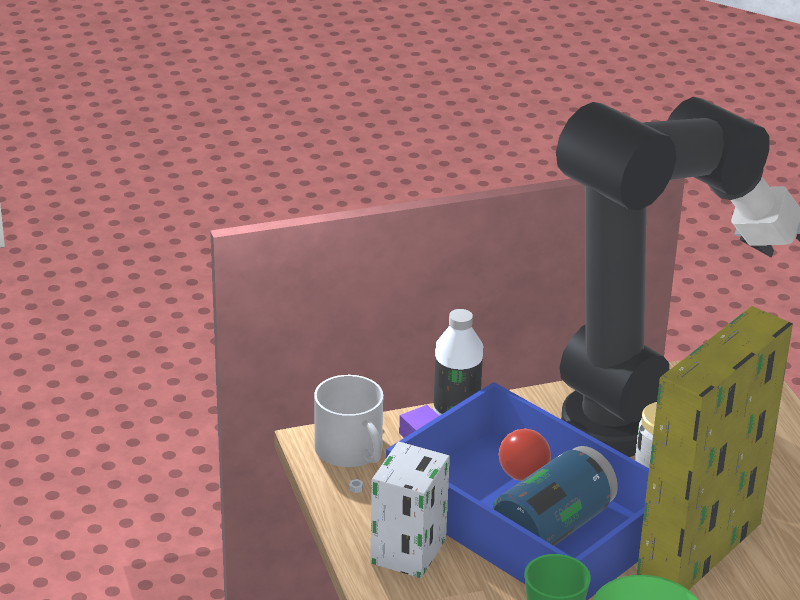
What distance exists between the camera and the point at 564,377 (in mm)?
2497

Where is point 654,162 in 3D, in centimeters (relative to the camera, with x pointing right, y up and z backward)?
(29.6, 16.0, -225.1)

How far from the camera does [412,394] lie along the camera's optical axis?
294.7 centimetres

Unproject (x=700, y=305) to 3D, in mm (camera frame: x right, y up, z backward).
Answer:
(646, -12, -4160)

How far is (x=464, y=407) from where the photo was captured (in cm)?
245.9

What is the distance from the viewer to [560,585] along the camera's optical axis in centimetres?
221.8

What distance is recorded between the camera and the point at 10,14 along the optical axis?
5290mm

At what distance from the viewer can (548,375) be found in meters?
3.011

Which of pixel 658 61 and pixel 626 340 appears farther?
pixel 658 61

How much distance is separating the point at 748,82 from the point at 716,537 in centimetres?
293.0

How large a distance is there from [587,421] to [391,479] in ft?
1.196

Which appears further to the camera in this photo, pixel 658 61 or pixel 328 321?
pixel 658 61

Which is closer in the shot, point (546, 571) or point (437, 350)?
point (546, 571)

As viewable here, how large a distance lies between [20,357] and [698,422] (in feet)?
6.998

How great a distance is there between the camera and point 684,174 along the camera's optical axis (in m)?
2.391

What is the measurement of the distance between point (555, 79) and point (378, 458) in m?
2.753

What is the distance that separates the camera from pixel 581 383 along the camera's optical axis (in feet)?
8.109
